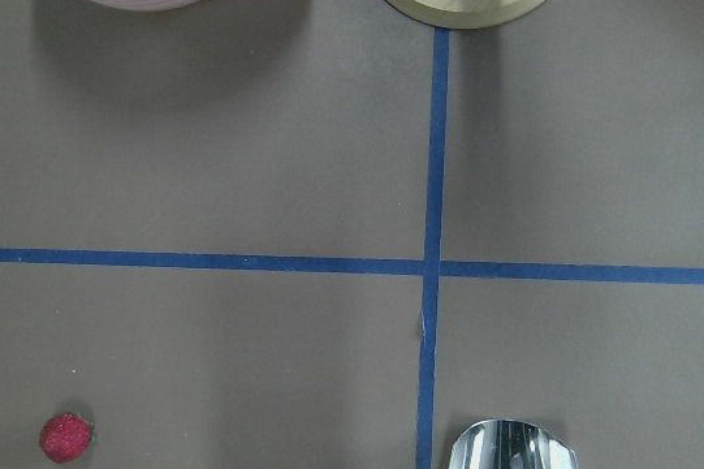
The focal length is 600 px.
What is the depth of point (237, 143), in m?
0.409
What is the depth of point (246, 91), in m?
0.410
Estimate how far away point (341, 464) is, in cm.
39.0
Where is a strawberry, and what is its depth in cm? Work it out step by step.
Position in the image: (67, 437)
Endpoints: (46, 425), (84, 450)
Size in pixels = √((84 - 46)² + (450 - 425)²) = 45 px
Physical size ≈ 2.9 cm
Depth = focal length × physical size / size in pixels = 600 × 2.9 / 45 = 38.7 cm
